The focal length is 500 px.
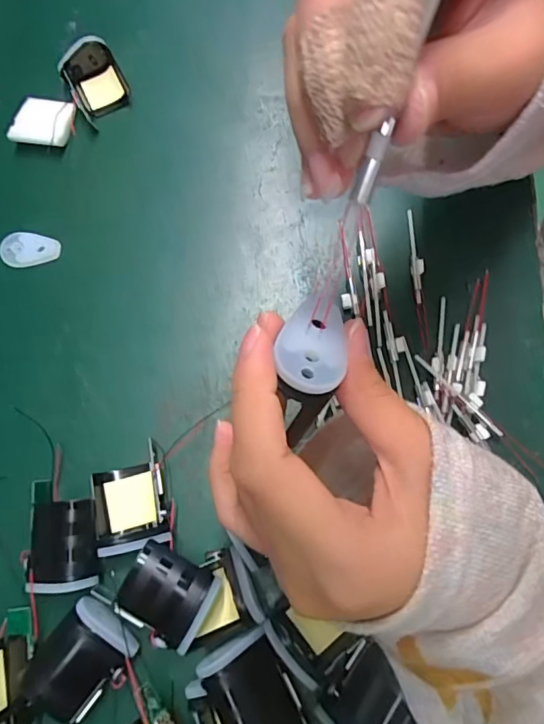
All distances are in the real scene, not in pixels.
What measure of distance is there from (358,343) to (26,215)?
0.251 meters

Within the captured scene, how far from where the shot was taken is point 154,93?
32.7 cm

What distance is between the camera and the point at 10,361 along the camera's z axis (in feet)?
0.937

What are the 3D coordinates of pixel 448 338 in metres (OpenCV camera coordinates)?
(0.099, -0.014, 0.280)

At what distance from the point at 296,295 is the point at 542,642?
196 mm

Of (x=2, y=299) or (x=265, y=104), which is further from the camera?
(x=265, y=104)

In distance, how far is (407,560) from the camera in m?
0.136

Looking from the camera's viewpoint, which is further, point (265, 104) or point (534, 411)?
point (265, 104)

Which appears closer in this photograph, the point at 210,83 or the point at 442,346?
the point at 442,346

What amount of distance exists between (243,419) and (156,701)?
0.171 meters

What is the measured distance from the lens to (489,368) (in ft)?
0.899

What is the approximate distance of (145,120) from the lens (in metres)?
0.324

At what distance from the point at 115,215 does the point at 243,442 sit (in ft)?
0.756

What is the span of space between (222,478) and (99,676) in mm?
126

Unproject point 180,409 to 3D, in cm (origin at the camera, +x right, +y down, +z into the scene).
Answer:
(-5.1, 2.5, 27.5)

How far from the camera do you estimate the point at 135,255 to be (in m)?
0.304

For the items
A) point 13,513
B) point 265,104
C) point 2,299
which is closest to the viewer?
point 13,513

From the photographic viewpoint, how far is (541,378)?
0.912 ft

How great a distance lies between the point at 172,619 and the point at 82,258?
20.6 centimetres

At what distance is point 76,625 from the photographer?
23.6 centimetres

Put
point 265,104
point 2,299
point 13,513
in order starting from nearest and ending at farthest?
point 13,513, point 2,299, point 265,104

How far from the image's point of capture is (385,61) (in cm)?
9.4

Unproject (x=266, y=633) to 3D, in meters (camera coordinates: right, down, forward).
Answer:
(-0.003, 0.124, 0.236)
